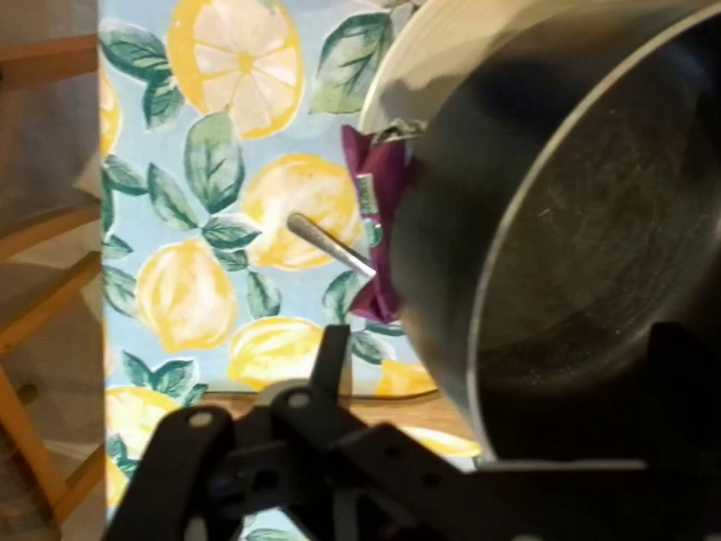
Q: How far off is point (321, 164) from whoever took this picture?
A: 30.8 centimeters
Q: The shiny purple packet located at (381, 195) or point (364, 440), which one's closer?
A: point (364, 440)
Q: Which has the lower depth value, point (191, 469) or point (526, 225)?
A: point (191, 469)
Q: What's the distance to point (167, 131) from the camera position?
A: 32.0 centimeters
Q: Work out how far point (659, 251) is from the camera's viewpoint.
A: 26.8 centimeters
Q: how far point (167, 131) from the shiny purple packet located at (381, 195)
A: 16.5 centimeters
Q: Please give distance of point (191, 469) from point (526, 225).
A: 19.3 centimeters
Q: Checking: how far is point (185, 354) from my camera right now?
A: 39.0 centimeters
